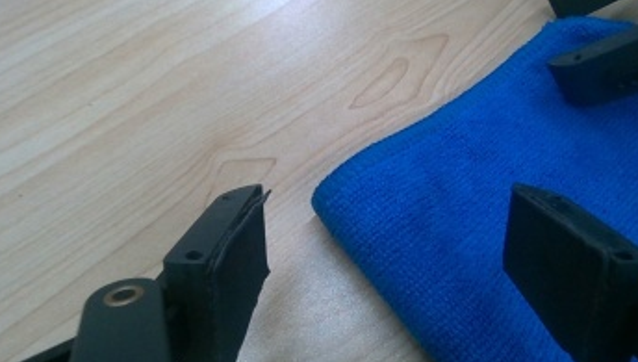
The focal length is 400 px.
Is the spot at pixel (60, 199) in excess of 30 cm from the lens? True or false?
false
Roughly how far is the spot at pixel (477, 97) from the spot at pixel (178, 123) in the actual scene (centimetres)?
11.7 cm
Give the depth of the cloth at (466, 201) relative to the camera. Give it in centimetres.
13.0 cm
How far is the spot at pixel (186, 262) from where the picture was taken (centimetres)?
6.8 cm
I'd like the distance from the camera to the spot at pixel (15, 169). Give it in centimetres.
15.2 cm
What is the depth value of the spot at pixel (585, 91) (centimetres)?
14.2 cm
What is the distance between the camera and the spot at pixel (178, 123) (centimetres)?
16.1 cm
